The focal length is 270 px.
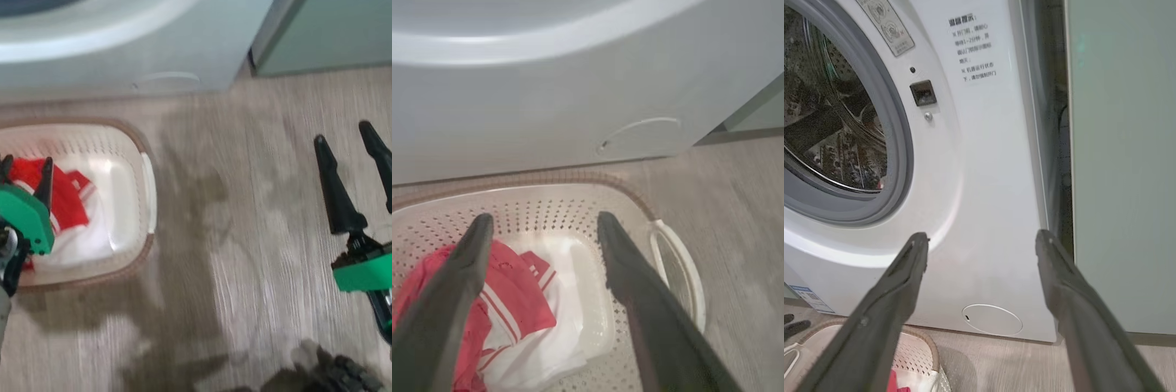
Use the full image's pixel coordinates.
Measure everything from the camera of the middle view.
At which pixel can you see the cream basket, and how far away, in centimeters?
[554, 188], 28.2 centimeters

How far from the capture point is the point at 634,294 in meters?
0.076

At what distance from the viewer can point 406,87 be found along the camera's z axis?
7.32 inches

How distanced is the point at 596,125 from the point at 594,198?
0.084 metres

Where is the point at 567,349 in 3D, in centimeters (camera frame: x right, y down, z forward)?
(-2.6, 19.4, 34.0)

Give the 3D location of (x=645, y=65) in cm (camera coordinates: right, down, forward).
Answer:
(4.8, -10.9, 22.8)

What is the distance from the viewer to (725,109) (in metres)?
0.342

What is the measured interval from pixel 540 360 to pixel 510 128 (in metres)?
0.278

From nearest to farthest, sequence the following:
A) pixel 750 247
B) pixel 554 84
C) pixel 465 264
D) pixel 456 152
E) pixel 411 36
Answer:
pixel 465 264, pixel 411 36, pixel 554 84, pixel 456 152, pixel 750 247

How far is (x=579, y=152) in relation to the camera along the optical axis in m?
0.370

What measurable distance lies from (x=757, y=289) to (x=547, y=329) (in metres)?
0.341

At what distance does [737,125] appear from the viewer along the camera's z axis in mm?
412

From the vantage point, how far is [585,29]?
0.192 m

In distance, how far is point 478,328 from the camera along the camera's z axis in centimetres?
26.8

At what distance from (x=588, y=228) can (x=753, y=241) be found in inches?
11.91

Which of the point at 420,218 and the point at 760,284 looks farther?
the point at 760,284

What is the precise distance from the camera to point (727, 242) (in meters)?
0.471

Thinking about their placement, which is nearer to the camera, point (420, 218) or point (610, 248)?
point (610, 248)
